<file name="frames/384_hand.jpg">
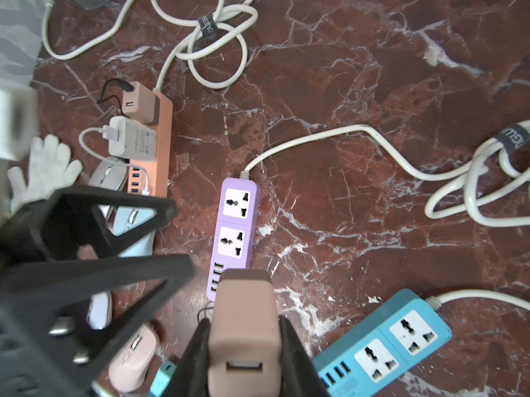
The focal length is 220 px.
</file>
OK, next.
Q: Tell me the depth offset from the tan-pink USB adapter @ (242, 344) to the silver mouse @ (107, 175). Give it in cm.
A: 26.6 centimeters
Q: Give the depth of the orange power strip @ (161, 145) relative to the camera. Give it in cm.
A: 32.8 centimeters
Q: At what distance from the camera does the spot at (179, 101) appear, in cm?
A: 35.3 centimeters
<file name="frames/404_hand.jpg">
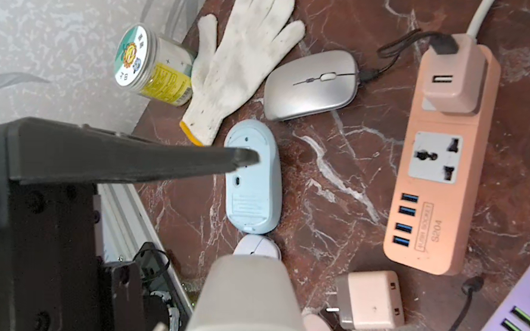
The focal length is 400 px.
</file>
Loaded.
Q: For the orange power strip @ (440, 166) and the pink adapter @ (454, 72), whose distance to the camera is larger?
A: The orange power strip
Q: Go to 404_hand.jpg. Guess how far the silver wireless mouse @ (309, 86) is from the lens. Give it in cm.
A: 39.7 centimeters
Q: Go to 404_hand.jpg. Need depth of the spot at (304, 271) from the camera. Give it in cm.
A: 39.7 centimeters
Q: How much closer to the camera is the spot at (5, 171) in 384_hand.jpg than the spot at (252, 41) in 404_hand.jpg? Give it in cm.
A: 37.9 centimeters
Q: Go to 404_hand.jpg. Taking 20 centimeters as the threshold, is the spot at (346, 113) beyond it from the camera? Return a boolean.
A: True
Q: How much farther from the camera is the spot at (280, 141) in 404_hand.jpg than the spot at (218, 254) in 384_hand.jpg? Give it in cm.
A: 14.2 centimeters
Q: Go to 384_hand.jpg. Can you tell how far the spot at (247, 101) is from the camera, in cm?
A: 33.5 centimeters
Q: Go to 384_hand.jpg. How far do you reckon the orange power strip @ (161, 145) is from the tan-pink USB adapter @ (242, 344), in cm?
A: 32.0 centimeters
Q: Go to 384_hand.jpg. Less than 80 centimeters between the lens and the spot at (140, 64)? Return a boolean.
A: True
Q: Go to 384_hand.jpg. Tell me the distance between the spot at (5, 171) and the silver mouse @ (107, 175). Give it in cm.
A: 26.6 centimeters
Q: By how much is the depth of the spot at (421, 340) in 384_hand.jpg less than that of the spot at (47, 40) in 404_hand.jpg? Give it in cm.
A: 27.1 centimeters
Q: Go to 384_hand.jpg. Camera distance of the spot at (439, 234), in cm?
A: 29.1 centimeters
